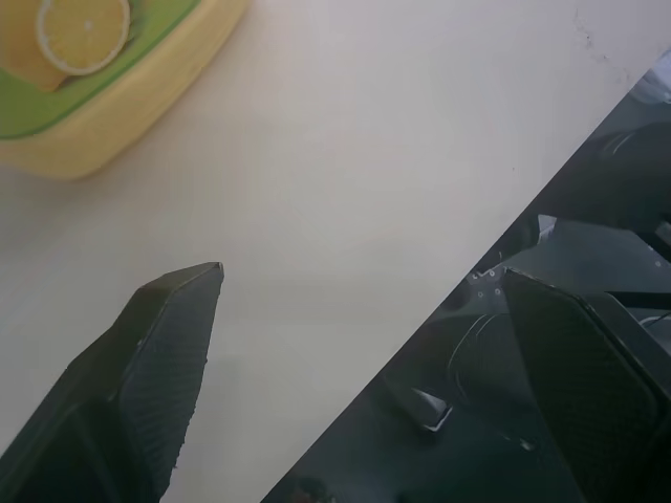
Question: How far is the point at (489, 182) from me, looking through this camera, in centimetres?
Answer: 15.0 cm.

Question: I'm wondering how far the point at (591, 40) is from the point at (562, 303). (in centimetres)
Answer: 15.5 cm.

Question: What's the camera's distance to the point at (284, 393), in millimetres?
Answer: 116 mm.

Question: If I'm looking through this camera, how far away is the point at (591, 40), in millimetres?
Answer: 174 mm.

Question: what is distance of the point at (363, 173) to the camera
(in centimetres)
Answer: 14.8 cm.

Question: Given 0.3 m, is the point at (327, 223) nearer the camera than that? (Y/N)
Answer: Y.

